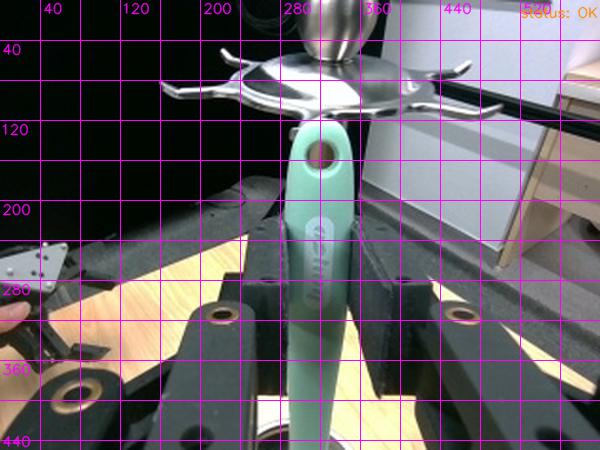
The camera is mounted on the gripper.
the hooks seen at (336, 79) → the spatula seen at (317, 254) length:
3 in
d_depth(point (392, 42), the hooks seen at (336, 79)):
58 in
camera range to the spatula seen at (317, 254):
4 in
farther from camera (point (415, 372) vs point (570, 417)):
Point (415, 372)
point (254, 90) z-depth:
6 in
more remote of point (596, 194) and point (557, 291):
Point (557, 291)
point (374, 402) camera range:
19 in
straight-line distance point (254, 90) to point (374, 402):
17 in
